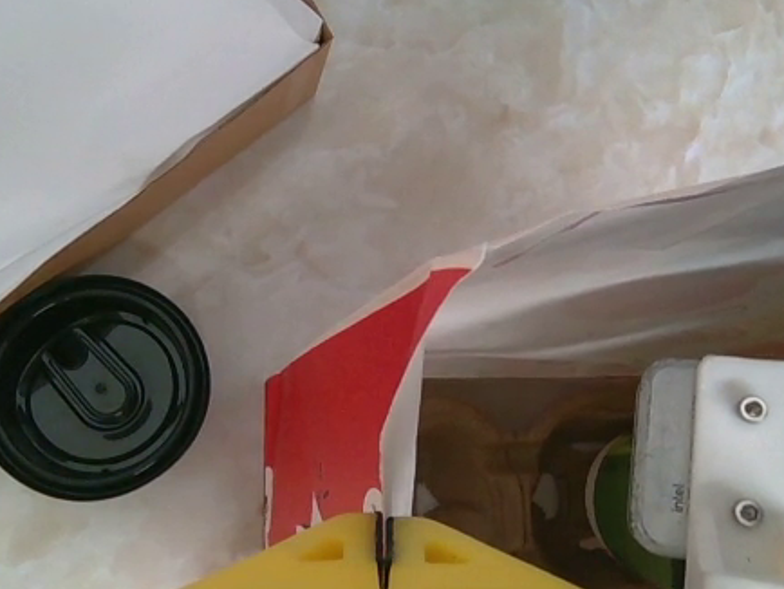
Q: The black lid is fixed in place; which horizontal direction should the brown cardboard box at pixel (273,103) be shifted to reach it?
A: Left
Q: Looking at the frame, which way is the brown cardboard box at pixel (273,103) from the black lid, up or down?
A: Up
